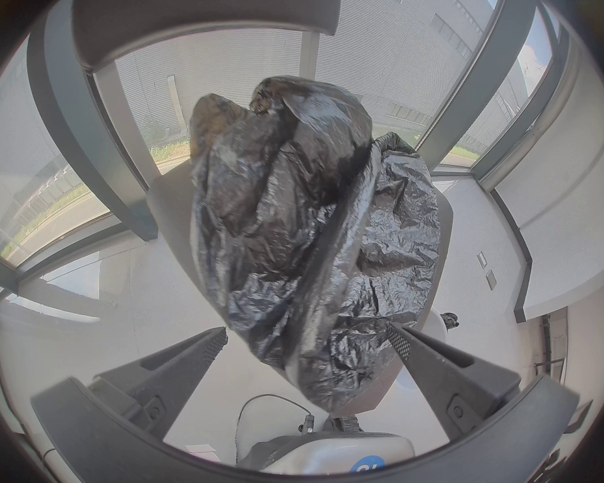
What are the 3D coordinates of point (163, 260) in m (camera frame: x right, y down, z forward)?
(-0.516, 0.071, 0.524)

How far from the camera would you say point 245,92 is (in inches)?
15.96

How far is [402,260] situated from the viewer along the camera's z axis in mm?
157

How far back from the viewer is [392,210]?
0.622ft

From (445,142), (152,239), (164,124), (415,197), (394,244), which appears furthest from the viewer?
(445,142)

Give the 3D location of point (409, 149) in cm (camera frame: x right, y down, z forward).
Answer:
(18.8, -16.2, 24.6)

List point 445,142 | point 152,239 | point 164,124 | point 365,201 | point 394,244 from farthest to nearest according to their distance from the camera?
1. point 445,142
2. point 152,239
3. point 164,124
4. point 394,244
5. point 365,201

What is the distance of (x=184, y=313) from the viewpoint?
0.467 meters

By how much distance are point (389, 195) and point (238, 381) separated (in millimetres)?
614

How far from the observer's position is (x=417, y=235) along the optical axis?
17.1 centimetres

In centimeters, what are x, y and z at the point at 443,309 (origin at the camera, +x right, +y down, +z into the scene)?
(68.0, 32.3, 64.1)

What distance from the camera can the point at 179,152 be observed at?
1.608 feet

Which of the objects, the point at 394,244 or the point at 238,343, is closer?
the point at 394,244

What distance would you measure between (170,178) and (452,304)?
44.24 inches

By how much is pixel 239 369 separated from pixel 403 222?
57.5 centimetres

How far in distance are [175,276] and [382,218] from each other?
2.128 feet

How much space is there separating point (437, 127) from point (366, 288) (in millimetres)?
1123

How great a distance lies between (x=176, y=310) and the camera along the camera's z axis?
46.4 centimetres

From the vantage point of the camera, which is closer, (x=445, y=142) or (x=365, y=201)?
(x=365, y=201)

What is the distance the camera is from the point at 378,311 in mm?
131

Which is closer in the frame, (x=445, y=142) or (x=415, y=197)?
(x=415, y=197)

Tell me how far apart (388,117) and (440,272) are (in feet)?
2.640

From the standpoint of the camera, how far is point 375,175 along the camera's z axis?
15.4 centimetres
